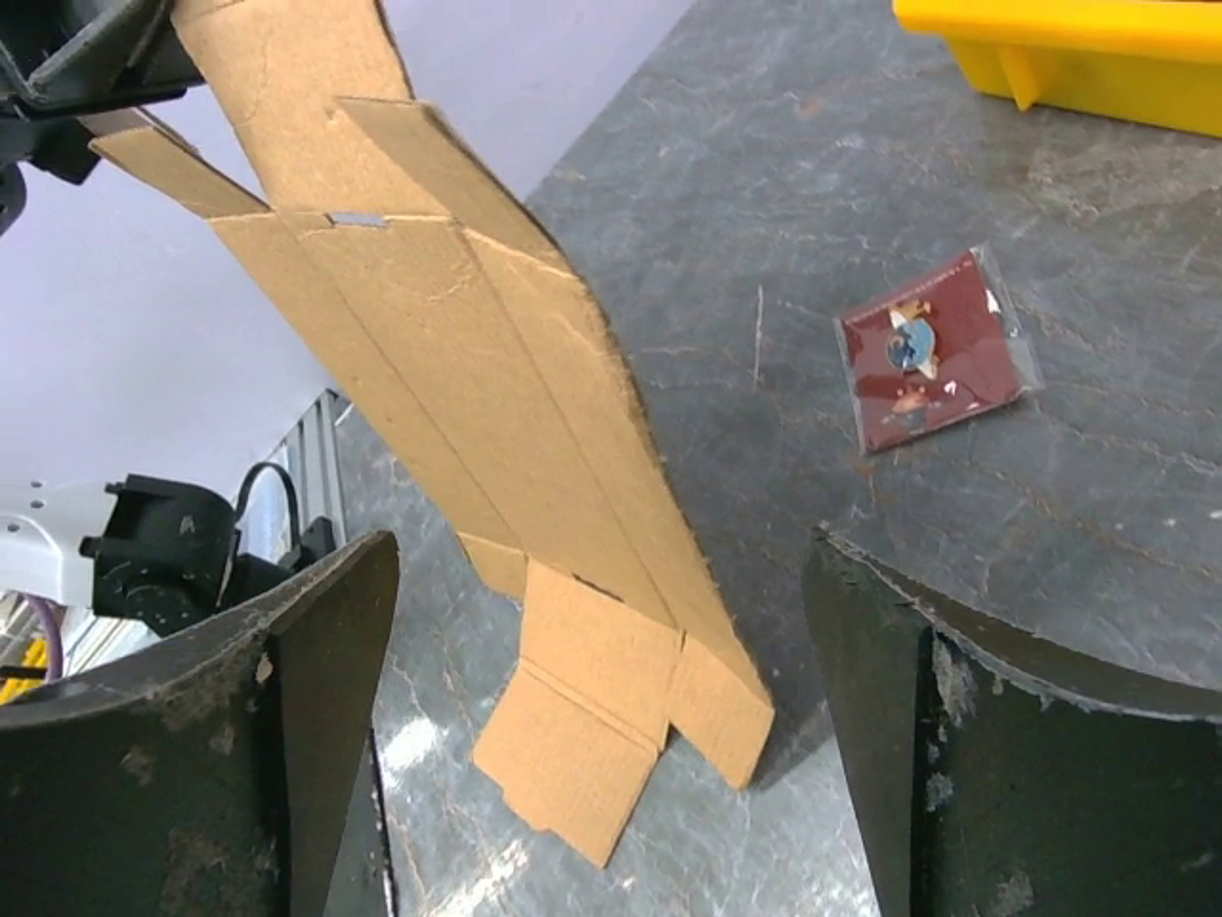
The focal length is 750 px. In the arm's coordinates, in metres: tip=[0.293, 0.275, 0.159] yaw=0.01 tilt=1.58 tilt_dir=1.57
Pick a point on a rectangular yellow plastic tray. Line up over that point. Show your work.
Rectangular yellow plastic tray: at (1117, 58)
Going straight down, the gripper lands at: (889, 747)
Error right in the picture ≈ 0.156 m
Error up in the picture ≈ 0.191 m
Picture right, in the arm's axes = (cos(yaw), sin(yaw)) = (cos(0.01), sin(0.01)) = (1.000, 0.010)
Picture up, in the arm's axes = (-sin(yaw), cos(yaw)) = (-0.010, 1.000)
Move = error right × picture right + error up × picture up = 0.156 × (1.000, 0.010) + 0.191 × (-0.010, 1.000) = (0.154, 0.193) m
Target = tip + move = (0.293, 0.275) + (0.154, 0.193) = (0.447, 0.468) m
Distance to move = √(0.154² + 0.193²) = 0.247 m
Lined up to begin with (within 0.02 m)? 0.247 ≥ 0.02, so no
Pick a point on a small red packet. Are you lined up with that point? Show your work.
Small red packet: at (936, 352)
Going straight down, the gripper lands at: (889, 747)
Error right in the picture ≈ 0.060 m
Error up in the picture ≈ 0.136 m
Picture right, in the arm's axes = (cos(yaw), sin(yaw)) = (cos(0.01), sin(0.01)) = (1.000, 0.010)
Picture up, in the arm's axes = (-sin(yaw), cos(yaw)) = (-0.010, 1.000)
Move = error right × picture right + error up × picture up = 0.060 × (1.000, 0.010) + 0.136 × (-0.010, 1.000) = (0.059, 0.137) m
Target = tip + move = (0.293, 0.275) + (0.059, 0.137) = (0.352, 0.412) m
Distance to move = √(0.059² + 0.137²) = 0.149 m
Lined up (within 0.02 m)? 0.149 ≥ 0.02, so no
